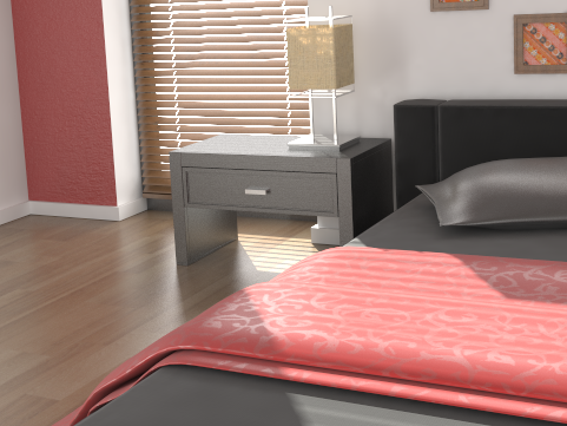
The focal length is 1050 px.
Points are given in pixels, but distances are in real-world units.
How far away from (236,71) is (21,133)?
108 cm

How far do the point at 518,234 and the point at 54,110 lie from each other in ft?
8.01

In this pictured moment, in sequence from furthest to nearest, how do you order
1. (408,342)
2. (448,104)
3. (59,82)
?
(59,82) → (448,104) → (408,342)

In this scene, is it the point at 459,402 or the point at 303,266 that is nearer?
the point at 459,402

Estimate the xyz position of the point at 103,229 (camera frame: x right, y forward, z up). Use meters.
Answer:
(-0.77, 4.44, -0.07)

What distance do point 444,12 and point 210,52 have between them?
1192 millimetres

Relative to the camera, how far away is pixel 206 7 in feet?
14.3

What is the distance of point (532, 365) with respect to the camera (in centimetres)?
184

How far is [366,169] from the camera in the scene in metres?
3.60

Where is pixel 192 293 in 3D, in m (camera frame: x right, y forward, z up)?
(-0.30, 3.51, -0.27)

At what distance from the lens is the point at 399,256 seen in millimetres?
2594

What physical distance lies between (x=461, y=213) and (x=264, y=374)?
1155 millimetres

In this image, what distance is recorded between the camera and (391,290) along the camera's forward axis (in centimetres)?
235

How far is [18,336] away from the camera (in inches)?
124

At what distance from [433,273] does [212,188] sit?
1.41 m

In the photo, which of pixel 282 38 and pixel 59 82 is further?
pixel 59 82

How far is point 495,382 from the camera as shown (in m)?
1.81

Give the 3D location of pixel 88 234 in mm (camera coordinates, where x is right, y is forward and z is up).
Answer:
(-818, 4364, -91)

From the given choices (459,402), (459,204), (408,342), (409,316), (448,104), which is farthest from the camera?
(448,104)

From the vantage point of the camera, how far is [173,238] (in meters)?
4.23

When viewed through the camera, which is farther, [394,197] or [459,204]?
[394,197]

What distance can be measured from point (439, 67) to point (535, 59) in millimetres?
332

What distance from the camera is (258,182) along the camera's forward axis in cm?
364
